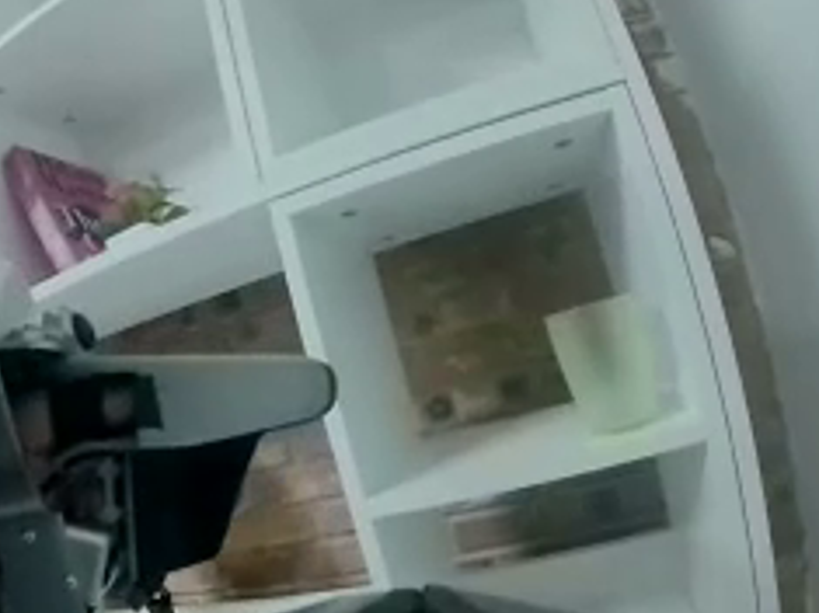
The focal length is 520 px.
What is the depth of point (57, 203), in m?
0.56
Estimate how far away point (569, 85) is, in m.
0.35
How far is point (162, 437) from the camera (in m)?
0.18
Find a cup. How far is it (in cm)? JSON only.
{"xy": [608, 363], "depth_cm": 37.0}
